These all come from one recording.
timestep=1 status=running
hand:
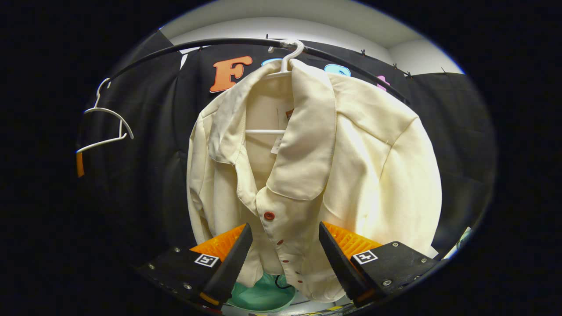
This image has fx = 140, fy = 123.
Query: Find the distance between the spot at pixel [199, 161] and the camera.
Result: The depth of the spot at pixel [199, 161] is 20.5 cm.
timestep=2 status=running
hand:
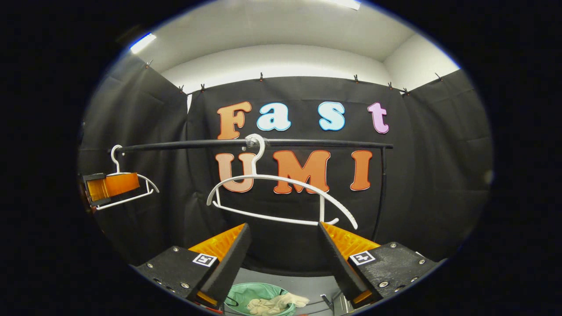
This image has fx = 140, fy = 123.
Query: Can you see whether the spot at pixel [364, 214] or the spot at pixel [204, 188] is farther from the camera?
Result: As for the spot at pixel [364, 214] and the spot at pixel [204, 188], the farther away is the spot at pixel [204, 188].
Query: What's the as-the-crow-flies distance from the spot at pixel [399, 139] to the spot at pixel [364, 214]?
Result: In the real scene, the spot at pixel [399, 139] and the spot at pixel [364, 214] are separated by 71.4 cm, point to point.
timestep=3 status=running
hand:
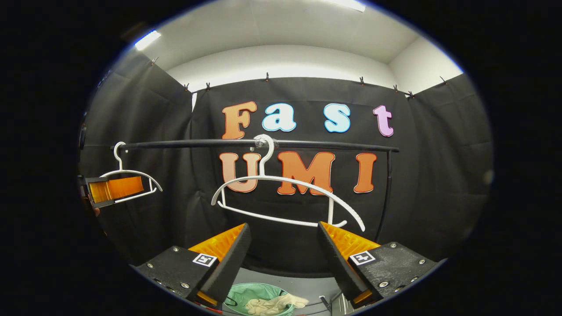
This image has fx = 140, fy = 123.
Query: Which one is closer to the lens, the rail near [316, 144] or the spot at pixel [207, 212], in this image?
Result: Of the rail near [316, 144] and the spot at pixel [207, 212], nearest the camera position is the rail near [316, 144].
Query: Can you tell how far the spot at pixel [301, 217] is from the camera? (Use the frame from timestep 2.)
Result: The photo places the spot at pixel [301, 217] at a depth of 89.4 cm.
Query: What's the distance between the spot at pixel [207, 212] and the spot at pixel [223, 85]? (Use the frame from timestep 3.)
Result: A string stretched from the spot at pixel [207, 212] to the spot at pixel [223, 85] would measure 128.5 cm.
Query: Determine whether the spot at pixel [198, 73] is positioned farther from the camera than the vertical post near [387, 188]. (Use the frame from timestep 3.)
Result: yes
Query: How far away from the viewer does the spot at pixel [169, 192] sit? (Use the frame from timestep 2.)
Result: The spot at pixel [169, 192] appears at a camera distance of 77.2 cm.
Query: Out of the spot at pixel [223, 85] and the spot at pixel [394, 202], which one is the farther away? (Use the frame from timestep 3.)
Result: Measured from the camera, the farther of the spot at pixel [223, 85] and the spot at pixel [394, 202] is the spot at pixel [223, 85].
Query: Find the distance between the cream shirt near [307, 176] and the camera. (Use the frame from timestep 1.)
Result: The distance from the camera to the cream shirt near [307, 176] is 15.4 cm.
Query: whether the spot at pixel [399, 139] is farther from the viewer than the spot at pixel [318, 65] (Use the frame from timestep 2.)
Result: no
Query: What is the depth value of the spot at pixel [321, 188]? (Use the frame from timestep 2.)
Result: The camera is separated from the spot at pixel [321, 188] by 87.8 cm.
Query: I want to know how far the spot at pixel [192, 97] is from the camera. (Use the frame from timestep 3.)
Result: The range from the camera to the spot at pixel [192, 97] is 105.0 cm.
